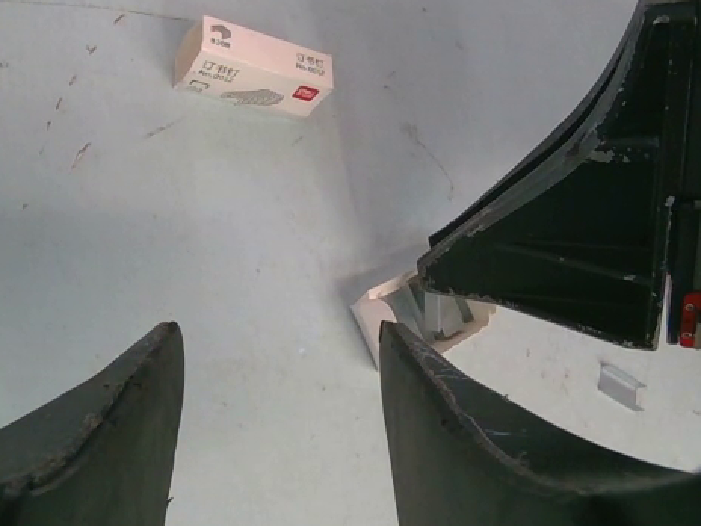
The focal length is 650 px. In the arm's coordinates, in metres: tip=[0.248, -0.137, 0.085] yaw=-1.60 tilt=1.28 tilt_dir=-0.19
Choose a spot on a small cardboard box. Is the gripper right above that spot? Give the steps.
Small cardboard box: at (245, 68)
Where the gripper would land: (172, 389)
Offset right in the picture ≈ 0.011 m
Offset up in the picture ≈ 0.110 m
Picture right, in the arm's axes = (cos(yaw), sin(yaw)) = (cos(-1.60), sin(-1.60)) = (-0.029, -1.000)
Picture up, in the arm's axes = (-sin(yaw), cos(yaw)) = (1.000, -0.029)
Move = offset right · picture right + offset up · picture up = 0.011 · (-0.029, -1.000) + 0.110 · (1.000, -0.029) = (0.110, -0.014) m
Goal = tip + move = (0.248, -0.137) + (0.110, -0.014) = (0.358, -0.151) m
Length of the move = √(0.110² + (-0.014)²) = 0.111 m
Lined up (within 0.02 m)? 0.111 ≥ 0.02, so no
